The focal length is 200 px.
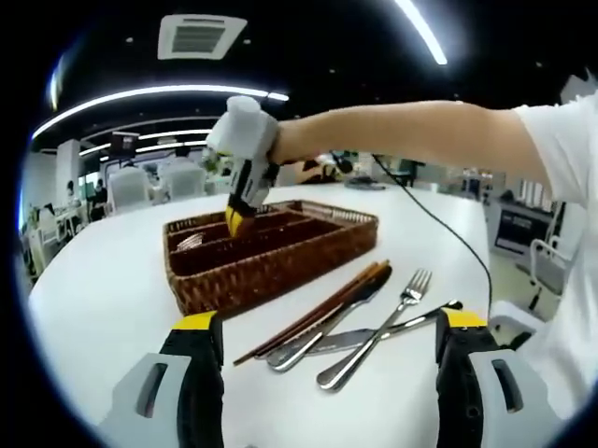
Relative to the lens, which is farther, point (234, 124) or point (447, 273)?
point (447, 273)

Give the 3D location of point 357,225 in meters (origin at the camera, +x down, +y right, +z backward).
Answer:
(-0.006, 0.058, -0.302)

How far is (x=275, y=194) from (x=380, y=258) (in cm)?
72.7

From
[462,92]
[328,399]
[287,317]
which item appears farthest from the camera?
[462,92]

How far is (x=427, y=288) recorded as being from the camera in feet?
0.714

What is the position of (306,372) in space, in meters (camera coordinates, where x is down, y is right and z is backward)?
(0.104, -0.009, -0.116)

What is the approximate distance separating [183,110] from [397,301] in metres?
4.152

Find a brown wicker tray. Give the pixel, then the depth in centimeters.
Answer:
(280,250), 20.9 centimeters

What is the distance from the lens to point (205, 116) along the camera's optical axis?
109.64 inches

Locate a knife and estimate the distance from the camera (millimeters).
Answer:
[322,343], 145 millimeters

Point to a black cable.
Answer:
(441, 222)

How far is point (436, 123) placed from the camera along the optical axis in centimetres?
17.9

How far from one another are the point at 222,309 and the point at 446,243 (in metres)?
0.427

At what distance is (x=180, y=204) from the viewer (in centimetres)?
73.0

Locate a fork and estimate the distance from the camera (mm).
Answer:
(376, 336), 150 mm

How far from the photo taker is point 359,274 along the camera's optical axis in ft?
0.806

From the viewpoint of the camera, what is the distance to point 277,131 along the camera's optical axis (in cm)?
23.8

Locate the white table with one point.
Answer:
(103, 289)

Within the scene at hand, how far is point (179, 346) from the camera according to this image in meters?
0.062

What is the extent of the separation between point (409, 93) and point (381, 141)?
3738 mm

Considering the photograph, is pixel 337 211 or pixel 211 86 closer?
pixel 337 211

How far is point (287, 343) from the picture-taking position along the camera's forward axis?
0.142 m
